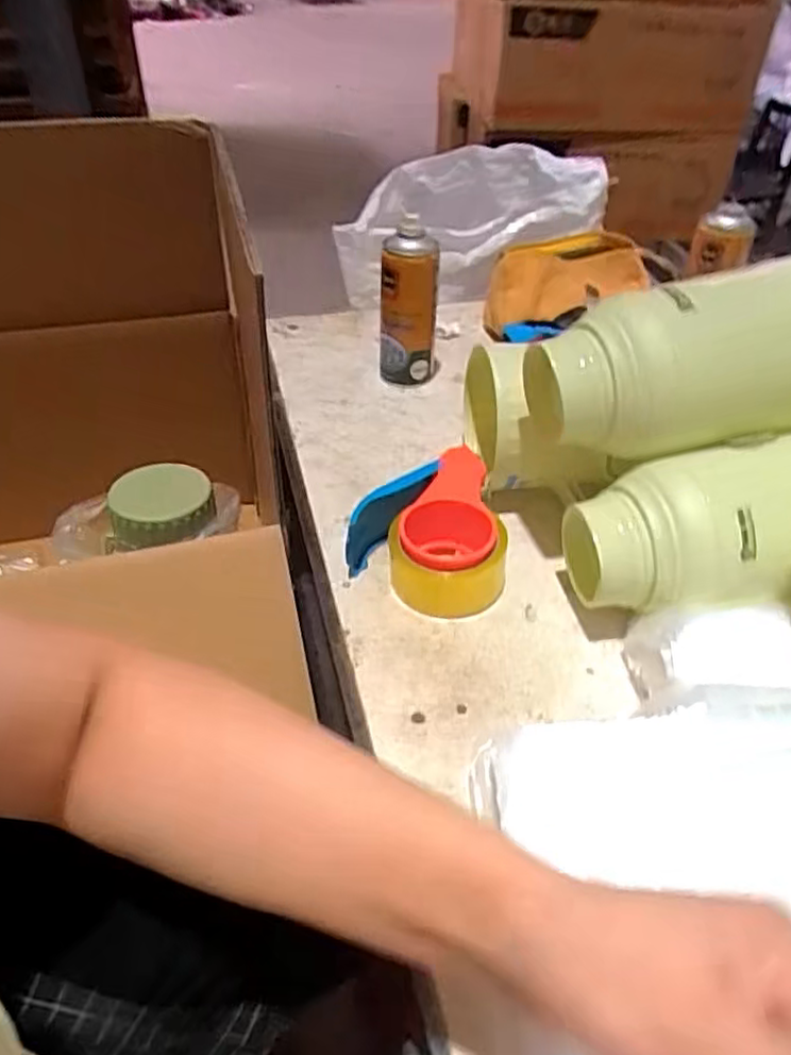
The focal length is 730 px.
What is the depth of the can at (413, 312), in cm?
83.0
